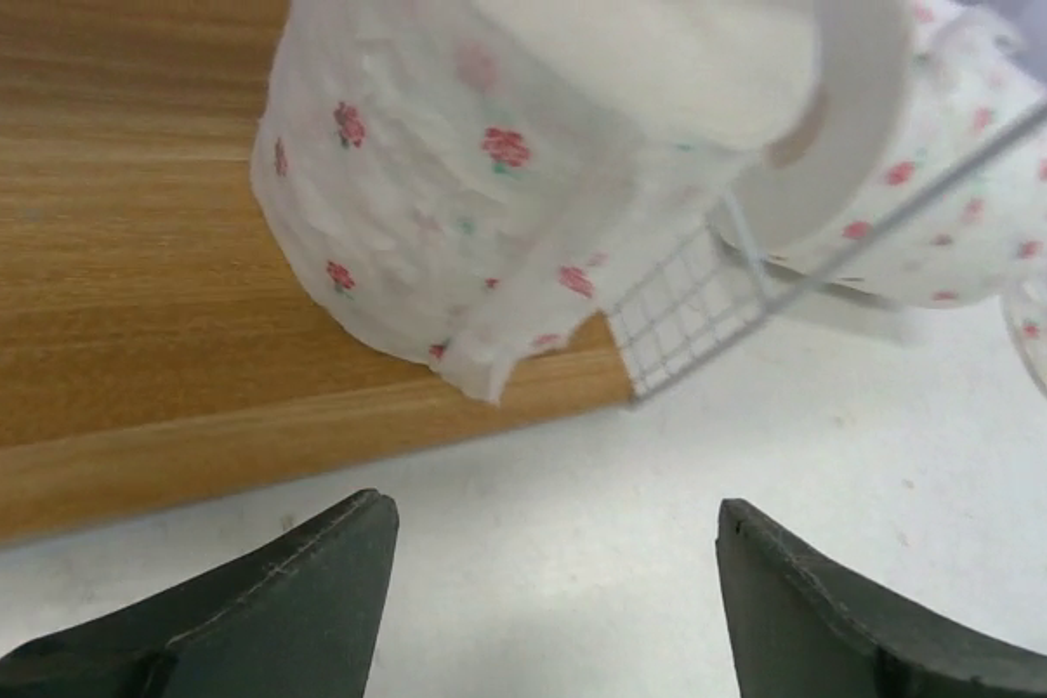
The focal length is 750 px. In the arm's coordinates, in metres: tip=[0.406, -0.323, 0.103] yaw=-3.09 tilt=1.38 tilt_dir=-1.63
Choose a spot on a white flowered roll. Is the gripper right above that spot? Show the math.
White flowered roll: pixel (438, 193)
Where the gripper would land: (408, 596)
Gap right in the picture: about -0.032 m (as if seen from straight overhead; perspective puts the point's pixel right of the landing spot)
Gap up in the picture: about 0.065 m
Picture right, in the arm's axes = (cos(yaw), sin(yaw)) = (cos(-3.09), sin(-3.09)) = (-0.999, -0.052)
Picture up, in the arm's axes = (-sin(yaw), cos(yaw)) = (0.052, -0.999)
Move = gap right * picture right + gap up * picture up = -0.032 * (-0.999, -0.052) + 0.065 * (0.052, -0.999) = (0.035, -0.063) m
Target = tip + move = (0.406, -0.323) + (0.035, -0.063) = (0.441, -0.386) m
Distance to move = sqrt(0.035^2 + (-0.063)^2) = 0.072 m
Lined up (within 0.02 m)? 0.072 >= 0.02, so no
